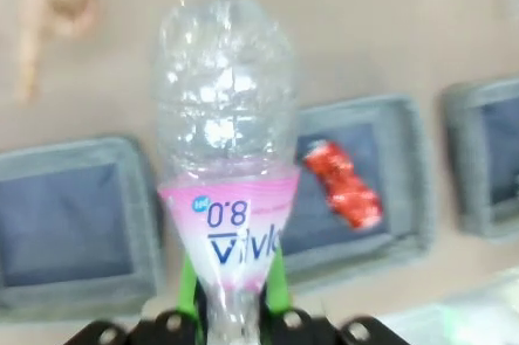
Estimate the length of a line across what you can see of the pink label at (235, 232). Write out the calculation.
Real span: about 3.0 cm
Edge pixels: (229, 181), (242, 288)
Span in pixels = sqrt((242 - 229)^2 + (288 - 181)^2) = 108 px
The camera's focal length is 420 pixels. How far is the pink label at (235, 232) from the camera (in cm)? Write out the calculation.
Depth = focal length * real span / span in pixels = 420 * 3.0 / 108 = 11.7 cm
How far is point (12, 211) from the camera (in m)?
0.549
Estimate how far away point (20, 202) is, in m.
0.549
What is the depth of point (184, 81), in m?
0.116
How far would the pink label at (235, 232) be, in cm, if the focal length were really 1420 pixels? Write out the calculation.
Depth = focal length * real span / span in pixels = 1420 * 3.0 / 108 = 39.4 cm
